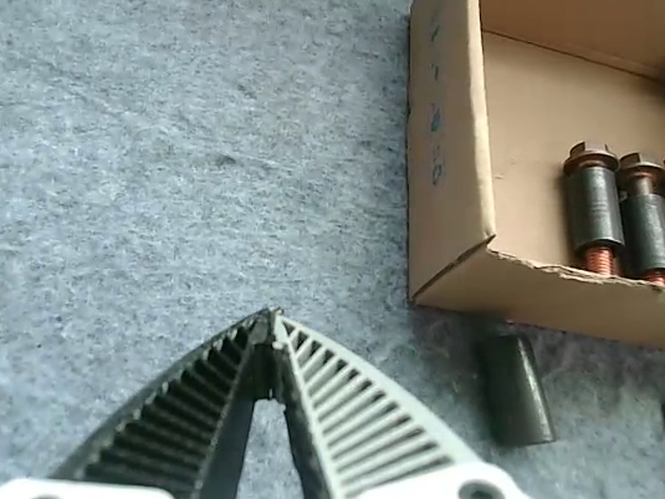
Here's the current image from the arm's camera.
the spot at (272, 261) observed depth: 19.5 centimetres.
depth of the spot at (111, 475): 8.1 centimetres.
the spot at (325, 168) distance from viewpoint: 21.8 centimetres.
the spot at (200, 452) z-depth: 8.8 centimetres.
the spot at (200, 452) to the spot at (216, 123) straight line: 15.0 centimetres.
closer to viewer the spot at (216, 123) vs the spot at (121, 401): The spot at (121, 401).
